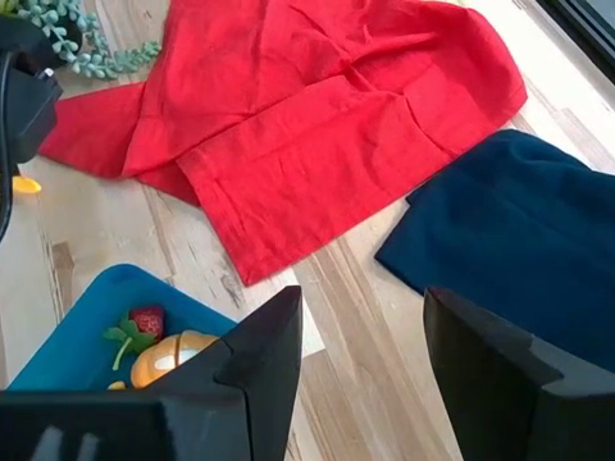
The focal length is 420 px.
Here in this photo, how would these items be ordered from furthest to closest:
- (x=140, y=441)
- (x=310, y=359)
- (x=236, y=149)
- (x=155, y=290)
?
(x=236, y=149) > (x=310, y=359) > (x=155, y=290) > (x=140, y=441)

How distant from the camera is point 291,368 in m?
0.088

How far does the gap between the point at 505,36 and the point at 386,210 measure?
281mm

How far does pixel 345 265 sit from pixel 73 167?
0.259 m

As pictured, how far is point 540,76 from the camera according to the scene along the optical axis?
17.44 inches

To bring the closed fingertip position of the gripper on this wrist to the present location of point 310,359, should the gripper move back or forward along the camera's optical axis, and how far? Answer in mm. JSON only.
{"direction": "forward", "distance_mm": 206}

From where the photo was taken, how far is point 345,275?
1.120ft

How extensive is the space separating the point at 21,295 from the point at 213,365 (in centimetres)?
34.0

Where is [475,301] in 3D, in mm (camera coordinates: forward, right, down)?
(332, 139, 58)

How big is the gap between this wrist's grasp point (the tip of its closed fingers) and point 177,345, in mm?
215

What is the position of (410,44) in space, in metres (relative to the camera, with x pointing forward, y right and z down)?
(0.438, 0.111, -0.200)

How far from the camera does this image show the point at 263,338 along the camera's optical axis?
0.074 metres

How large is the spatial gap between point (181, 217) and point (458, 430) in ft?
1.035

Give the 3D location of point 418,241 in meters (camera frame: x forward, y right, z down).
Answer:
(0.352, 0.096, 0.009)

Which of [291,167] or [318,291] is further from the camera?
[291,167]

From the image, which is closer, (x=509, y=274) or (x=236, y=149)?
(x=509, y=274)

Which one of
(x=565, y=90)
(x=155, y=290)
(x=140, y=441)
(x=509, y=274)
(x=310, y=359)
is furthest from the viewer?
(x=565, y=90)

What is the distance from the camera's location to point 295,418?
29.7cm

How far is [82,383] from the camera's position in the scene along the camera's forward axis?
0.296 m

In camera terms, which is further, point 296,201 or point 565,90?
point 565,90

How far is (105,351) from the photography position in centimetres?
30.4

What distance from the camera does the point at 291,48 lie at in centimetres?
44.3

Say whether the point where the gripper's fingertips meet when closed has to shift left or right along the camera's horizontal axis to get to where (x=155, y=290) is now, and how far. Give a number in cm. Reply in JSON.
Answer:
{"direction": "left", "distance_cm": 12.0}

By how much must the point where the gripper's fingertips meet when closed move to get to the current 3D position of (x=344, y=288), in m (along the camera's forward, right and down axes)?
(0.229, 0.014, 0.029)

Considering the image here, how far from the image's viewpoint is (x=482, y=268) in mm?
343

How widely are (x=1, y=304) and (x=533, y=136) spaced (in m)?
0.478
